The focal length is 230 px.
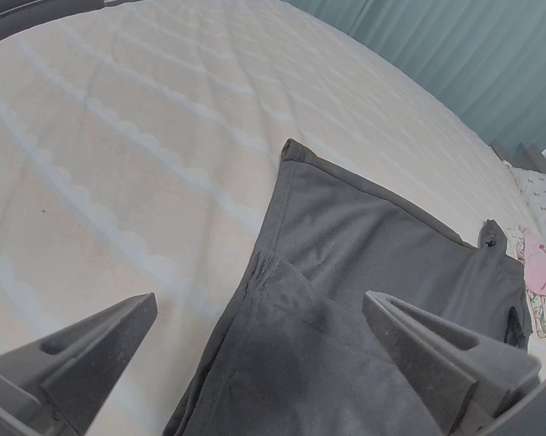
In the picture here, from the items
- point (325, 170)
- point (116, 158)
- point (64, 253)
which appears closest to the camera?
point (64, 253)

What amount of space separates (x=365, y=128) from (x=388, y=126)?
9.1cm

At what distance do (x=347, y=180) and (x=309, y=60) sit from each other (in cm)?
36.3

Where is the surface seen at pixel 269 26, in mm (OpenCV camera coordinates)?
(-1, -527, 489)

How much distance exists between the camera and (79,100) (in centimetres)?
16.6

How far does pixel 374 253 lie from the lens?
216mm

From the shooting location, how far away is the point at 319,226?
0.663 ft

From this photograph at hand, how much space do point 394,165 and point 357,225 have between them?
6.89 inches

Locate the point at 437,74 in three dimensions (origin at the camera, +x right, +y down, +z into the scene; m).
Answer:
(1.054, -0.850, 1.051)

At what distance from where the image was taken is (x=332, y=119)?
12.52 inches

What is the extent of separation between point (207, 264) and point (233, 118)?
16.5 cm

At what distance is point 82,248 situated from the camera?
122 mm

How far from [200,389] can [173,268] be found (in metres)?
0.078

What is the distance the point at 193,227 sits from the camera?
162 millimetres

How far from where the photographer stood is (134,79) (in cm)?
21.1

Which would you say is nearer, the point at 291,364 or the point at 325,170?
the point at 291,364

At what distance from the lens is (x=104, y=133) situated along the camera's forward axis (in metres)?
0.164

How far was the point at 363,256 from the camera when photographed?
208 millimetres

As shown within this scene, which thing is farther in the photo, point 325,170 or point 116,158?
point 325,170

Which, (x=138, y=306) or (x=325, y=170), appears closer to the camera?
(x=138, y=306)

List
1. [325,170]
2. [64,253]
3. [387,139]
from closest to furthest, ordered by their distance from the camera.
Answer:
[64,253] → [325,170] → [387,139]

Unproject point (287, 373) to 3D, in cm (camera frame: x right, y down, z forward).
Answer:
(1.1, 10.3, 13.5)

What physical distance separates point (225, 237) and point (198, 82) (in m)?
0.210
